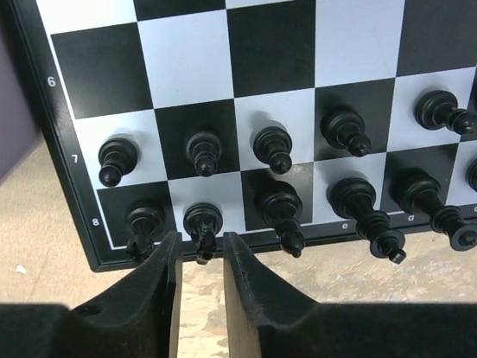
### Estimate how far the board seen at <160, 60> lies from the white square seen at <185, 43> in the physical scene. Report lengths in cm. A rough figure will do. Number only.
1

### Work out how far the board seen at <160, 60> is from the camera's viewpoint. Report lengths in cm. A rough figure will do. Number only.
14

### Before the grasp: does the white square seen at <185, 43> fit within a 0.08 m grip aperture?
Yes.

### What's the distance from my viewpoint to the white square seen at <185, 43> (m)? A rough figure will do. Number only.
0.14

